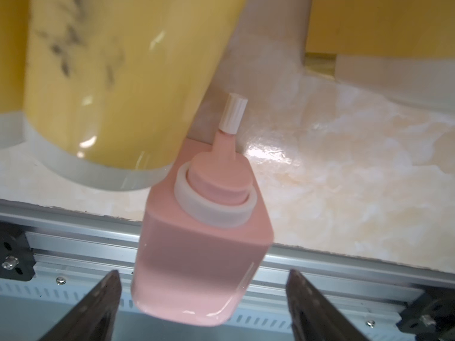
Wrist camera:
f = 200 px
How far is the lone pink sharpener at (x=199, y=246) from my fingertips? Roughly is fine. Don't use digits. three centimetres
